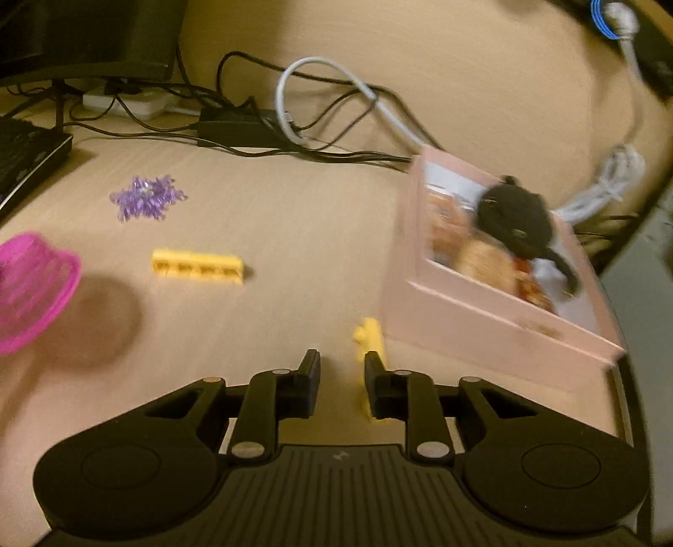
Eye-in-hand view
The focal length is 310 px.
Depth reading at the pink box at <484, 303>, in cm?
Roughly 17.0 centimeters from the viewpoint.
Is the point at <317, 462> nearer the camera than the purple snowflake at <145, 197>, or is it the reverse?
The point at <317, 462> is closest.
Measured from the camera, is the point at <547, 285> farther than the point at <205, 237>? Write 1 for yes and 0 for no.
1
Which is the more distant of the point at <496, 121> and the point at <152, 218>?
My answer is the point at <496, 121>.
Estimate the distance from the camera to the point at <250, 360>. Give it in cm.
Depth: 17.1 centimeters.
Can you tell how far the point at <189, 202> is from the camera, in cm?
Approximately 24.2 centimeters.
Determine the distance from the pink box at <484, 303> to the purple snowflake at <145, 197>. Give it in cm.
It's about 27.7 centimeters.
